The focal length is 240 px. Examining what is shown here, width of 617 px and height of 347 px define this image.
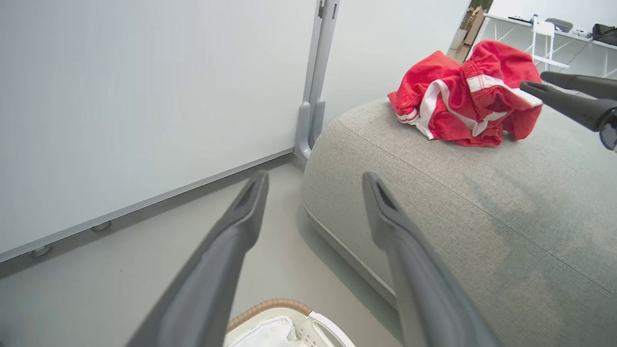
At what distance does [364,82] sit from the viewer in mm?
886

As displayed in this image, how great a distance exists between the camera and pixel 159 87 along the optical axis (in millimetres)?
430

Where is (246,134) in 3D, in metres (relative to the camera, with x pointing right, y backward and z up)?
(-0.169, -0.635, 0.084)

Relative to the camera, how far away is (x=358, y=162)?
0.401m

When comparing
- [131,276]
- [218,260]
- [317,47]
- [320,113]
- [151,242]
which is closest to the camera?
[218,260]

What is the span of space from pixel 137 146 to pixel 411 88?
524 mm

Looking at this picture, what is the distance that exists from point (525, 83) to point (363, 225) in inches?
12.02

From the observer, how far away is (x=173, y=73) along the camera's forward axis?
1.424 ft

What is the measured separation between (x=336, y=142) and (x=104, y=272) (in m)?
0.537

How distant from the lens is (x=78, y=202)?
43.0 centimetres

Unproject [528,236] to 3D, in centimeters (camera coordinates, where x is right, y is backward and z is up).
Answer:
(26.7, -27.3, -8.7)

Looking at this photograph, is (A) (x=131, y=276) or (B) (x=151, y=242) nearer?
(A) (x=131, y=276)

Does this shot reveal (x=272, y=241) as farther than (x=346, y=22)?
No

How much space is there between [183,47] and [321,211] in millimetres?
412

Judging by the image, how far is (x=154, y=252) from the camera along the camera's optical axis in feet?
1.661

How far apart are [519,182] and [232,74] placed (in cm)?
55.5

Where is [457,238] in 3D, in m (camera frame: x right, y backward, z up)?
(0.199, -0.307, -0.098)

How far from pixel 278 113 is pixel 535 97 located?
546 millimetres

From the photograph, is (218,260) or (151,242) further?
(151,242)

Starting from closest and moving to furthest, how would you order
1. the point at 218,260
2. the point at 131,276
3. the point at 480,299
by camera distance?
the point at 218,260, the point at 480,299, the point at 131,276

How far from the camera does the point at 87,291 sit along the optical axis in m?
0.421

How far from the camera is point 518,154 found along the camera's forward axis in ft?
1.189

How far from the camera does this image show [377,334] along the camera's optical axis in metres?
0.455
